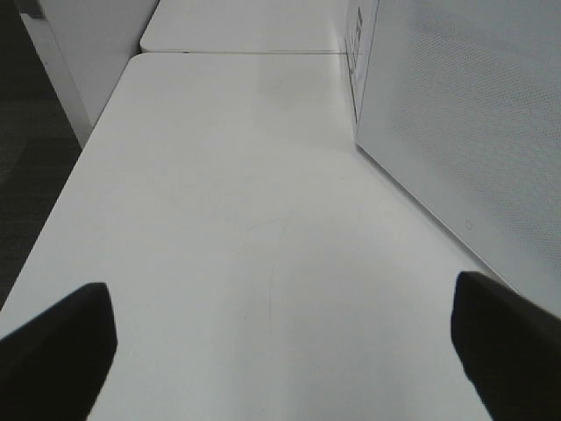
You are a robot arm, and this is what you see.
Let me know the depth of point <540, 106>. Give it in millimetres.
301 mm.
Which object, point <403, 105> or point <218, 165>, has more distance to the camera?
Point <218, 165>.
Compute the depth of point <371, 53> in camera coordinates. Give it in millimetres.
444 mm.
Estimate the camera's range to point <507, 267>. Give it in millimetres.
391 mm.
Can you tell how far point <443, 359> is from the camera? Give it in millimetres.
358 mm.
